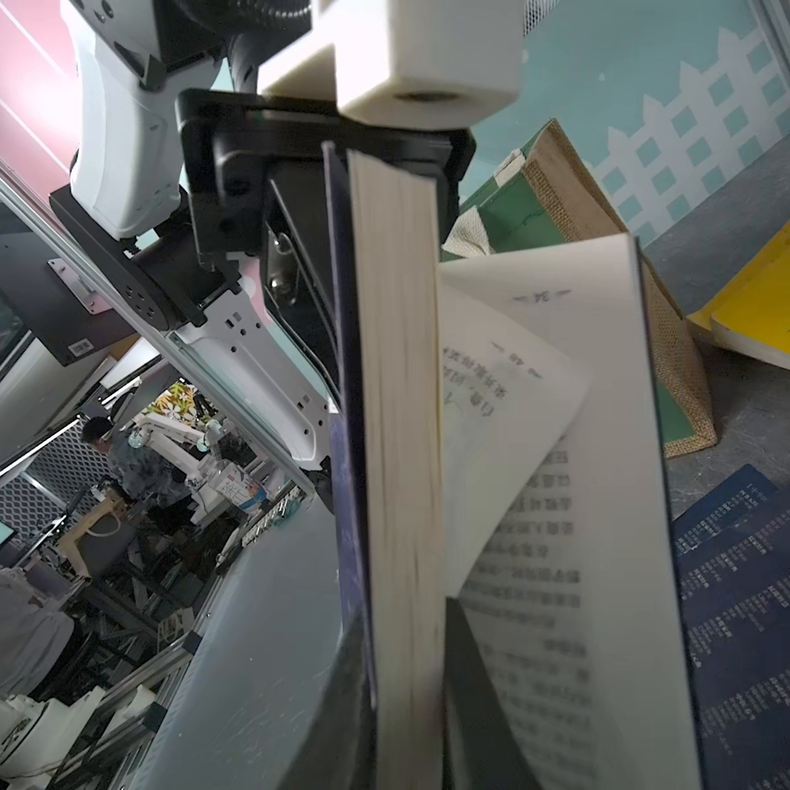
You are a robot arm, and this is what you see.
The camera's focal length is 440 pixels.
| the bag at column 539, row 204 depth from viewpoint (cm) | 29.9 |
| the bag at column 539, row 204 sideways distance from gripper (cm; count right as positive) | 8.3 |
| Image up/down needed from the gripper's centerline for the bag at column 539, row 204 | up |
